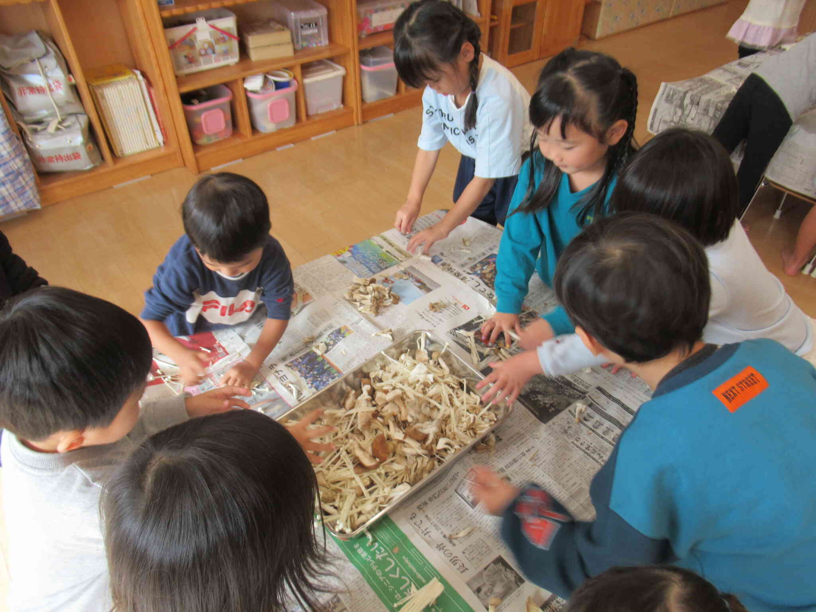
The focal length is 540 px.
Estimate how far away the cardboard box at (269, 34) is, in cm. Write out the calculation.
Endpoints: (241, 37), (290, 31)
Actual span ≈ 23.4 cm
Apparent span = √((290 - 241)² + (37 - 31)²) = 49 px
Distance from the camera = focal length × actual span / apparent span = 540 × 23.4 / 49 = 257.9 cm
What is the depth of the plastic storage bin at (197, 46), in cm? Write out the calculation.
Endpoints: (168, 48), (238, 33)
Actual span ≈ 32.1 cm
Apparent span = √((238 - 168)² + (48 - 33)²) = 72 px
Distance from the camera = focal length × actual span / apparent span = 540 × 32.1 / 72 = 240.8 cm
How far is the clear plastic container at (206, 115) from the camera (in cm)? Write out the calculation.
Endpoints: (206, 87), (206, 145)
Actual span ≈ 27.8 cm
Apparent span = 145 - 87 = 58 px
Distance from the camera = focal length × actual span / apparent span = 540 × 27.8 / 58 = 258.8 cm
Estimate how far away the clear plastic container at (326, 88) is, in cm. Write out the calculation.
Endpoints: (323, 60), (323, 113)
Actual span ≈ 28.4 cm
Apparent span = 113 - 60 = 53 px
Distance from the camera = focal length × actual span / apparent span = 540 × 28.4 / 53 = 289.4 cm
